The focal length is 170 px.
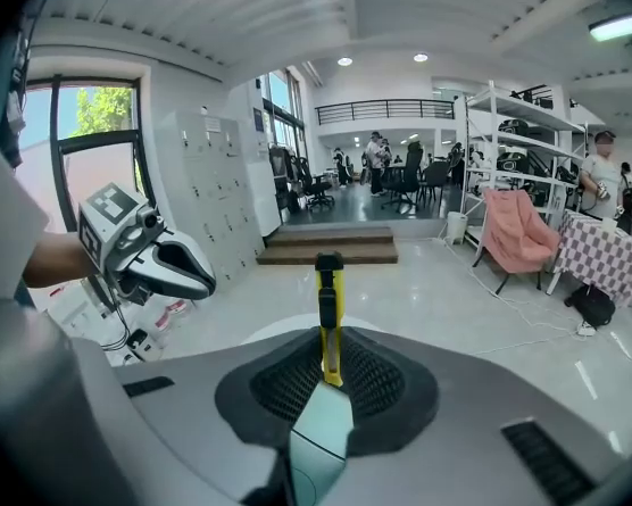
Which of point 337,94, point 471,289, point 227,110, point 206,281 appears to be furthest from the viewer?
point 337,94

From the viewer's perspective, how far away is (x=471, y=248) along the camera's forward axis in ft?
6.46

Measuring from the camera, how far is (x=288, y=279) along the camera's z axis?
6.949ft

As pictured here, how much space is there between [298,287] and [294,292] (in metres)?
0.10

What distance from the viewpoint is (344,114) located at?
4.80m

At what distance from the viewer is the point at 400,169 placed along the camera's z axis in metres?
2.93

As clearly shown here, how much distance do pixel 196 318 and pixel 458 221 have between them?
357.2cm

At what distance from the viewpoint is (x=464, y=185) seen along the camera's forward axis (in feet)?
6.39

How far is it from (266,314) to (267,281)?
1.887 ft

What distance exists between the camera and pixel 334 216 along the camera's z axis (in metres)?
3.13

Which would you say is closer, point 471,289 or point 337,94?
point 471,289

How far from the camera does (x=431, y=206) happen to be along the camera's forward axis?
2923mm

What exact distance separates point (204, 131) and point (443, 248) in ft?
11.25

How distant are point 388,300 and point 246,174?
244.1cm

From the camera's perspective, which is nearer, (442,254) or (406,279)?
(406,279)

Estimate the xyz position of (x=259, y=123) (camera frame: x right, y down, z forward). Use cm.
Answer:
(-130.4, -287.6, 320.7)

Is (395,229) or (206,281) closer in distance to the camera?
(206,281)

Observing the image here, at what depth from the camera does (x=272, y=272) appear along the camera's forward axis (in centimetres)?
232.3

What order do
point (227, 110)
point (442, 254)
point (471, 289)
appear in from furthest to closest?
point (227, 110) > point (442, 254) > point (471, 289)

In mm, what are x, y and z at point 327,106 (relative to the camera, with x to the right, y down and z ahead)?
(336, -5054, 4796)

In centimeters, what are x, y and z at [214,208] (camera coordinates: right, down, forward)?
(-115.6, -49.1, 177.2)

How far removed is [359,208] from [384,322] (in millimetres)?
2576

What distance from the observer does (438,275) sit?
1.66 metres
